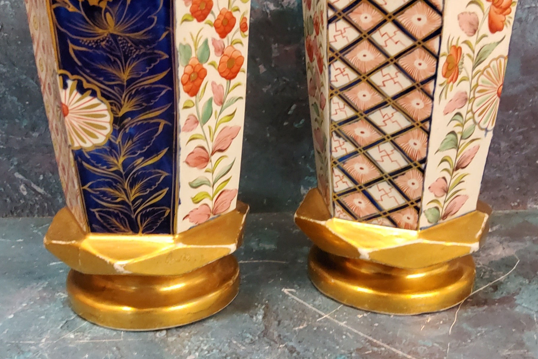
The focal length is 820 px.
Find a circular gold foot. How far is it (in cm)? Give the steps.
Pixel: (153, 296)
Opposite edges: (71, 303), (238, 288)
Size in the image = sqrt((238 - 71)^2 + (303 - 288)^2) = 168 px
Actual size ≈ 6.7 cm
Depth = focal length * actual size / size in the image = 820 * 6.7 / 168 = 32.7 cm
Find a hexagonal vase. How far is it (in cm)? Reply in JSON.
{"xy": [144, 120], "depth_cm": 30.7}
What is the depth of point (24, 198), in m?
0.424
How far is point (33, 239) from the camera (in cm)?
40.1
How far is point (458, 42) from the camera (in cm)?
30.9
